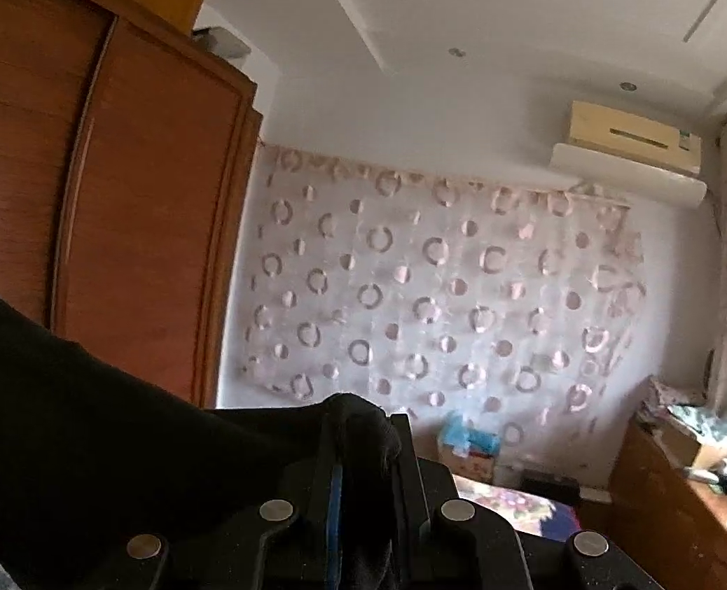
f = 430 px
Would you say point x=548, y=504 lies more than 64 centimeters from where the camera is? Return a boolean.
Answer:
true
